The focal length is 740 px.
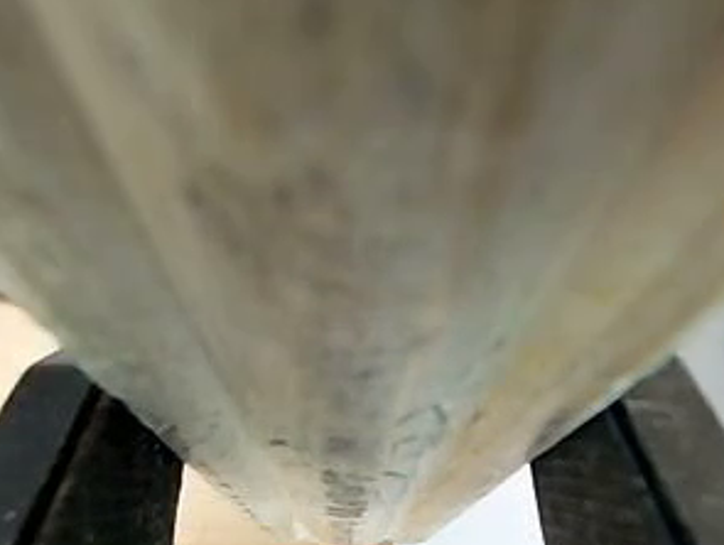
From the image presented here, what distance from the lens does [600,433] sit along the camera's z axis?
67 mm

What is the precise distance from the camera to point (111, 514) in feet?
0.220

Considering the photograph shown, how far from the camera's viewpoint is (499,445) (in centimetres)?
7.2

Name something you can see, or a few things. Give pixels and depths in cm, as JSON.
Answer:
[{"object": "leg", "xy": [384, 8], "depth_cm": 4.0}]

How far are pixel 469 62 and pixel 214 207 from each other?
0.73 inches

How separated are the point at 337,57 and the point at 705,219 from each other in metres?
0.026

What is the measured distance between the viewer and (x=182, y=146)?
0.046 metres

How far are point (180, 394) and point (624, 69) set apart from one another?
0.045m

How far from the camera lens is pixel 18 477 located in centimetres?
6.0

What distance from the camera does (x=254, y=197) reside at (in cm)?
4.8

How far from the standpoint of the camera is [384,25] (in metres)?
0.041

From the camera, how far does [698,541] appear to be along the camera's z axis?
58 mm

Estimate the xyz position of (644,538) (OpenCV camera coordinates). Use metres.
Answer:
(0.023, 0.022, 0.062)

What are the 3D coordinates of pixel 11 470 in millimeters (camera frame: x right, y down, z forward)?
(-29, 16, 61)
